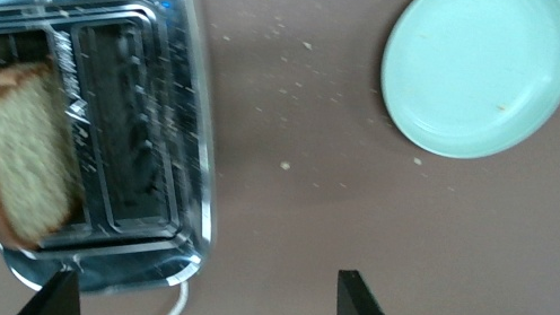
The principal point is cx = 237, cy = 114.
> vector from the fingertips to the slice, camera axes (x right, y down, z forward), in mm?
[-114, -38, 81]
